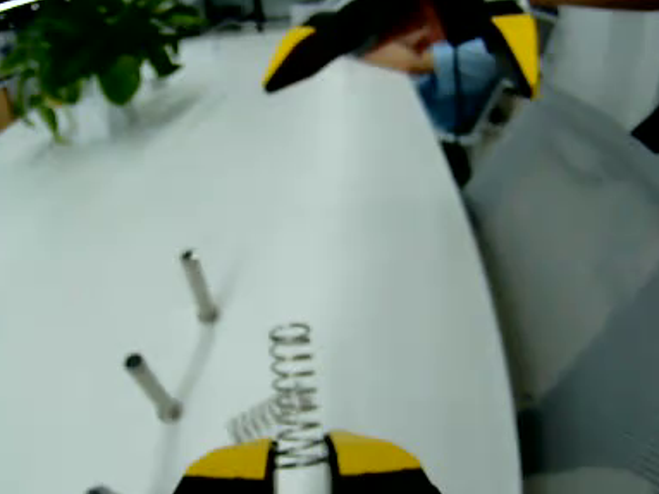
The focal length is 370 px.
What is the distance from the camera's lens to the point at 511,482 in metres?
0.160

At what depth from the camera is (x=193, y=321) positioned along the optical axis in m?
0.252

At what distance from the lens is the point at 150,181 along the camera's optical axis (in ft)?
1.356

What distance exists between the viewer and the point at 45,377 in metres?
0.199

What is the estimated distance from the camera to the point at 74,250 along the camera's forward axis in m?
0.312

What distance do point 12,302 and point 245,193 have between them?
0.273m

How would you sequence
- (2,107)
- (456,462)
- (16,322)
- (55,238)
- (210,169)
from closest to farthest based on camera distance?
(456,462)
(16,322)
(55,238)
(210,169)
(2,107)

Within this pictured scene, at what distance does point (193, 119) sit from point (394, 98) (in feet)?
1.225

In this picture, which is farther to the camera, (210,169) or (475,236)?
(210,169)

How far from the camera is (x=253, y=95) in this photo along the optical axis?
0.672m

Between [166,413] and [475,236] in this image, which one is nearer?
[166,413]

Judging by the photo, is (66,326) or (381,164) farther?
(381,164)

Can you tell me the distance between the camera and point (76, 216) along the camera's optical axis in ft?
1.181

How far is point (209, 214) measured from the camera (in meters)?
0.354

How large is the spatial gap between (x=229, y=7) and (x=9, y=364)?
5572mm

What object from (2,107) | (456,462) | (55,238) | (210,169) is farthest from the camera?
(2,107)

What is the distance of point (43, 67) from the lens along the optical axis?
0.409 metres

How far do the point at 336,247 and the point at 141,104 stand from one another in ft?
2.154

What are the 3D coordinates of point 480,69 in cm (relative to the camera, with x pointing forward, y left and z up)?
(81.6, -40.1, 46.1)

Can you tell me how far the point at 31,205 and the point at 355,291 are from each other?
461mm

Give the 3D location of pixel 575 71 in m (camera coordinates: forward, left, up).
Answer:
(1.760, -1.605, 1.137)

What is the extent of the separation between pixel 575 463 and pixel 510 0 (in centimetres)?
28.0

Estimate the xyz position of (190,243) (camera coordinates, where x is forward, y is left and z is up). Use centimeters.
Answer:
(31.9, 12.8, 0.4)
